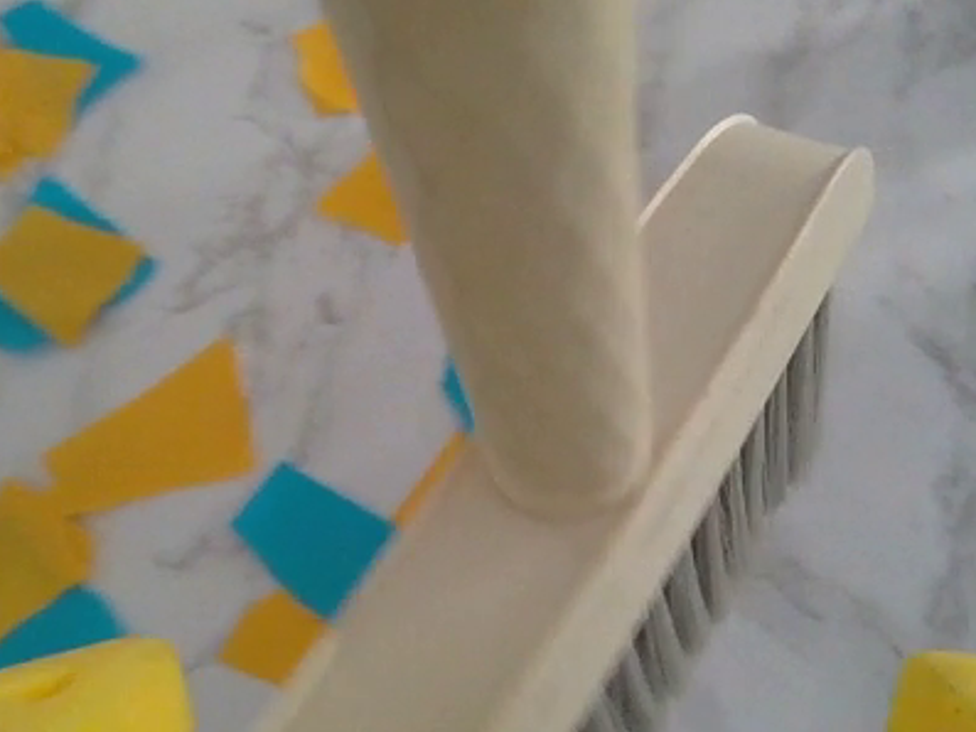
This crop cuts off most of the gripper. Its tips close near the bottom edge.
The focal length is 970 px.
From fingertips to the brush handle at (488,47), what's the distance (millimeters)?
62 millimeters
